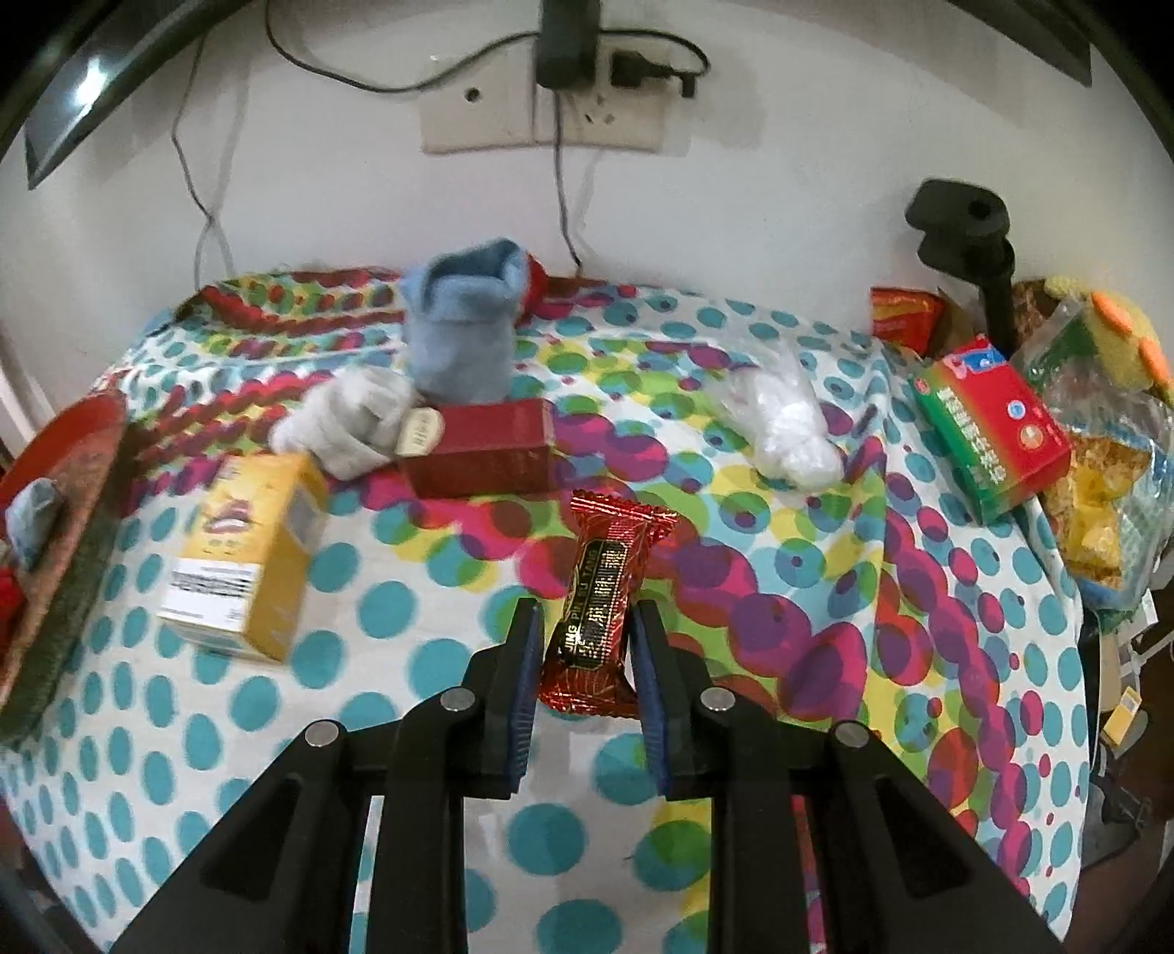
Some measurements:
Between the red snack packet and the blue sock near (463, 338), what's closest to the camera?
the red snack packet
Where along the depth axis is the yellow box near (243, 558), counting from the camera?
129 mm
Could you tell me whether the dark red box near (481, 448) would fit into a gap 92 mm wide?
yep
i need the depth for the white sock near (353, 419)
172 mm
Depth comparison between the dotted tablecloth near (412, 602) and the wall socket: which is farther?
the wall socket
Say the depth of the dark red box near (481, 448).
170 mm
